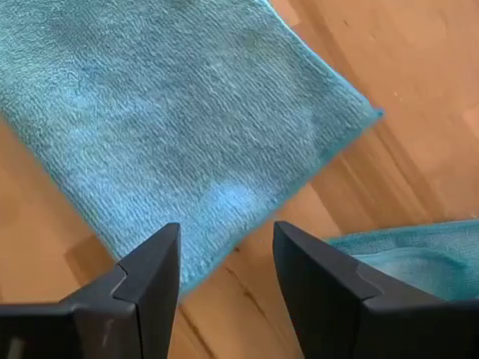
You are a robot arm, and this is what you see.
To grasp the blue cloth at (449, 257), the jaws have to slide right.
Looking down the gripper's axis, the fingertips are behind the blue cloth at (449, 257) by 0.041 m.
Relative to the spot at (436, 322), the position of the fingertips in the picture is higher.
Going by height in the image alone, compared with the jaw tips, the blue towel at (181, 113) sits higher.
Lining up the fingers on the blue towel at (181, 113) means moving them 0.019 m left and 0.029 m up.
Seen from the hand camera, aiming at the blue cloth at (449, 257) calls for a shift down.
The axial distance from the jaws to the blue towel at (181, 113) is 0.076 m.
